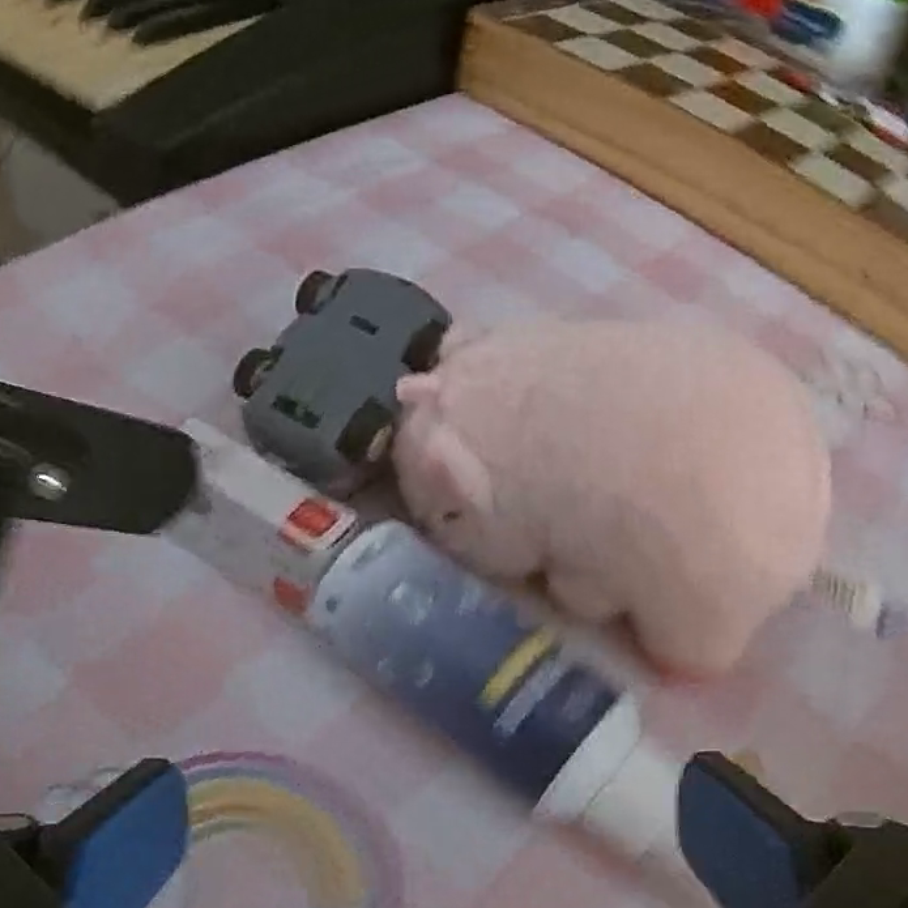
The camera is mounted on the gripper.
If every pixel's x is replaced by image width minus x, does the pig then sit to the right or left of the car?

Left.

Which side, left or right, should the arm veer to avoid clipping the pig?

Left.

